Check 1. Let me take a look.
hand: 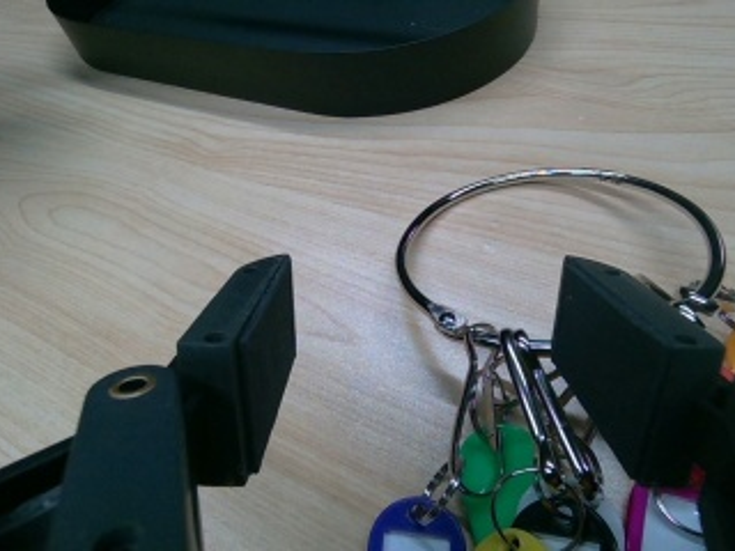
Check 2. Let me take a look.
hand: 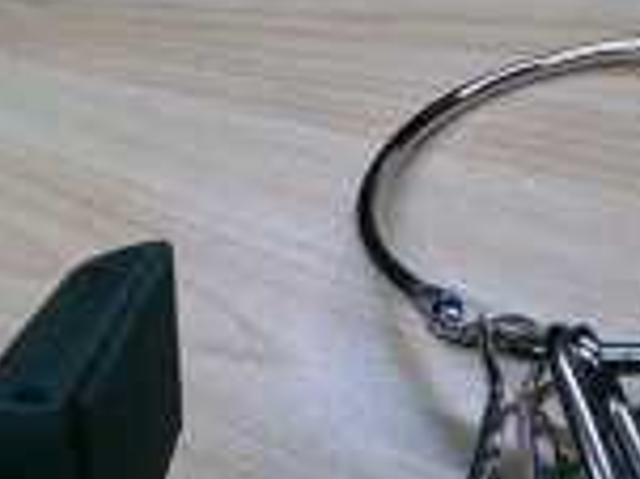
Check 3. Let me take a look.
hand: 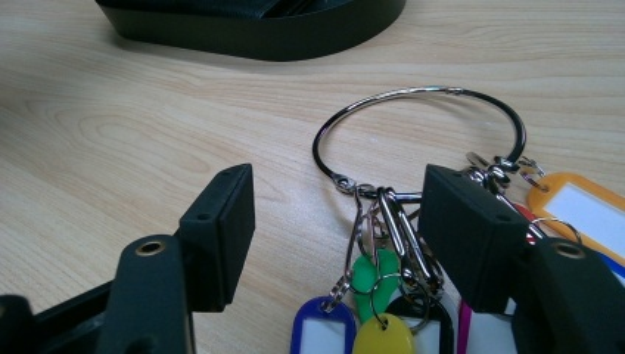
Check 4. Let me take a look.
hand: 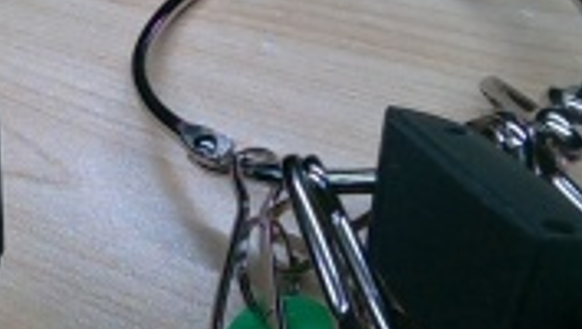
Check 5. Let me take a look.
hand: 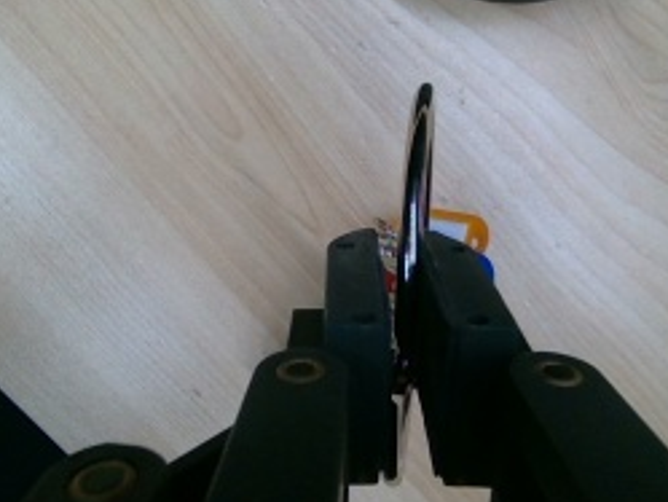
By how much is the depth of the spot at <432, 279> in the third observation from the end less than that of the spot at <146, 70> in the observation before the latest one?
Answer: 6.1cm
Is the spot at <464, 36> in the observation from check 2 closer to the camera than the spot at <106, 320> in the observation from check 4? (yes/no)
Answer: no
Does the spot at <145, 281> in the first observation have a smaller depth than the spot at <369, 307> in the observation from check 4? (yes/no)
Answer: no
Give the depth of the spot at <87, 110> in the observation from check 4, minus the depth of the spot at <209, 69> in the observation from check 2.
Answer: -4.9cm
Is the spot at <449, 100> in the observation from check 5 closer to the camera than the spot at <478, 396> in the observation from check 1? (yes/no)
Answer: no
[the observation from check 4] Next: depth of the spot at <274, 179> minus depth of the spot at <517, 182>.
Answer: 3.3cm
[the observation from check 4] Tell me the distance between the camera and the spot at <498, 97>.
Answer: 13.8cm
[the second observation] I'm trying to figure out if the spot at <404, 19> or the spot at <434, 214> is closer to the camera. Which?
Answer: the spot at <434, 214>
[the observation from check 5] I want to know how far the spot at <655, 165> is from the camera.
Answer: 25.3cm
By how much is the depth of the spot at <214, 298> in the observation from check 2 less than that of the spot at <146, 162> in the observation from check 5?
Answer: 7.1cm
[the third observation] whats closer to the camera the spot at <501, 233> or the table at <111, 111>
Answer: the spot at <501, 233>
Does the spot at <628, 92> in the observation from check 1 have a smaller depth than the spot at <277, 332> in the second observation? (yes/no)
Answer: no
